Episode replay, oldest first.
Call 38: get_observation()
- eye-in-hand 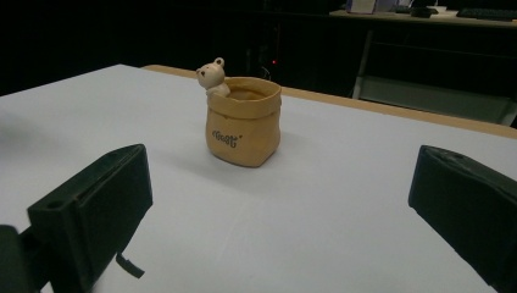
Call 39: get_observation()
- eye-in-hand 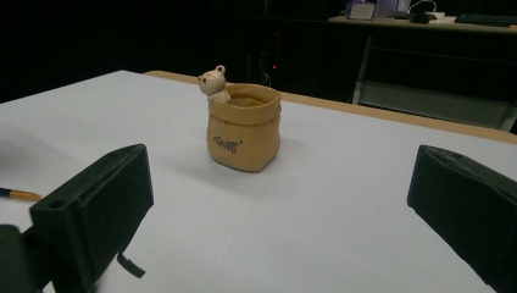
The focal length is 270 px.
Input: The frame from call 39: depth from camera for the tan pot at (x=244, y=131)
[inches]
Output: Approx. 10.4 in.
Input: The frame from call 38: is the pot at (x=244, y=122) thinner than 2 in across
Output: Nope.
